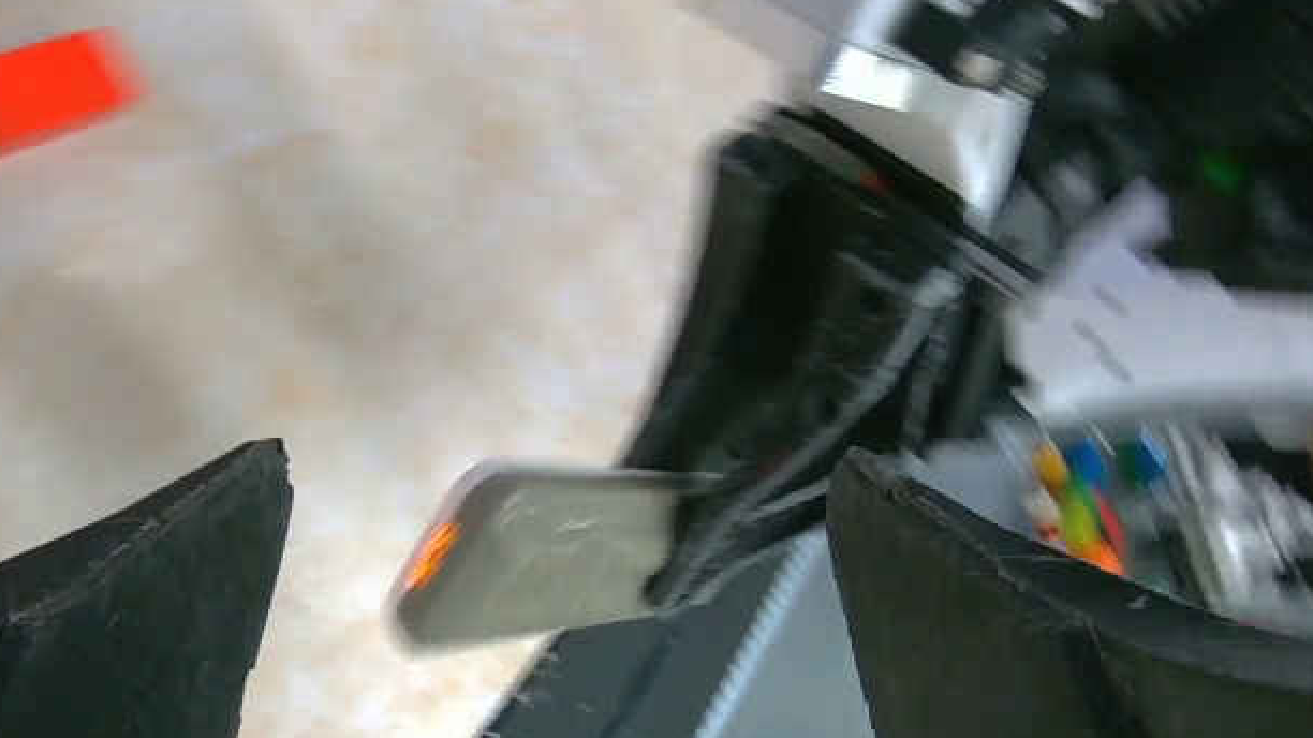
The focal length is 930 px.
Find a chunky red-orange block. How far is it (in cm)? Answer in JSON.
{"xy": [31, 93], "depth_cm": 28.7}
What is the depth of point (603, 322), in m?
0.501
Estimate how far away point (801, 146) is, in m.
0.222
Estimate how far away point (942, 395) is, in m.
0.239
